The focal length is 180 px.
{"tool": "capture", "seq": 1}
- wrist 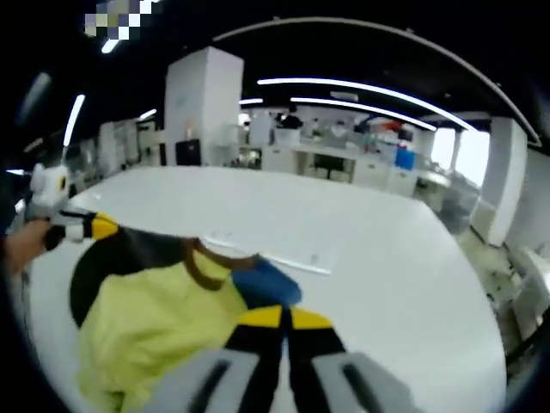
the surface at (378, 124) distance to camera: 15.4 feet.
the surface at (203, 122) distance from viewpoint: 7.0 feet.
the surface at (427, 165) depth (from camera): 10.9 feet.
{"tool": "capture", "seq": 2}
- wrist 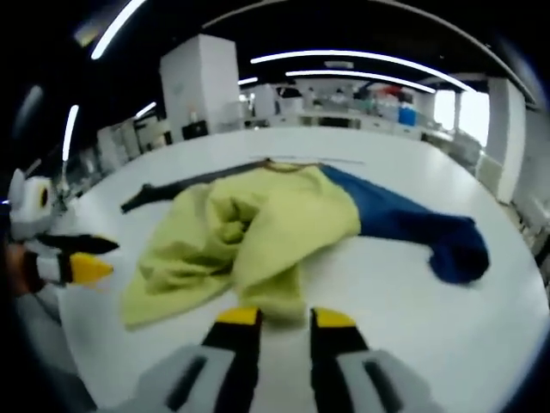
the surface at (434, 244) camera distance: 0.5 feet.
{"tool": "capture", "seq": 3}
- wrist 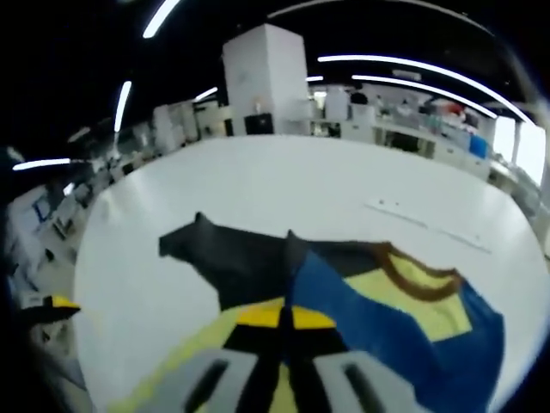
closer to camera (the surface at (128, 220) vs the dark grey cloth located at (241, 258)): The dark grey cloth located at (241, 258).
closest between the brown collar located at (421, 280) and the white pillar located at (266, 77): The brown collar.
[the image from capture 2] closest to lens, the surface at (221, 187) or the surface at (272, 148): The surface at (221, 187).
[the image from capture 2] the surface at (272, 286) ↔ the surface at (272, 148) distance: 1.6 feet.
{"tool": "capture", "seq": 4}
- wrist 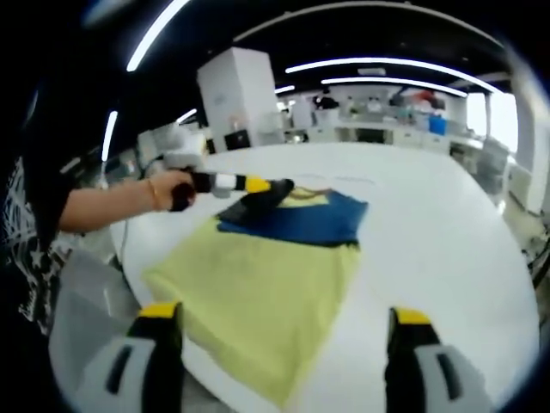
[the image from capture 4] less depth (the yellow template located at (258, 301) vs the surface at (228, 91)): The yellow template located at (258, 301).
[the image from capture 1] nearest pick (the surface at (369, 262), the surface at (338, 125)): The surface at (369, 262).
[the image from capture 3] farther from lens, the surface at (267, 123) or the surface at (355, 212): The surface at (267, 123).
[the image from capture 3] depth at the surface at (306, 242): 0.8 feet.
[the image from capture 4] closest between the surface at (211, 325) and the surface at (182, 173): The surface at (211, 325).
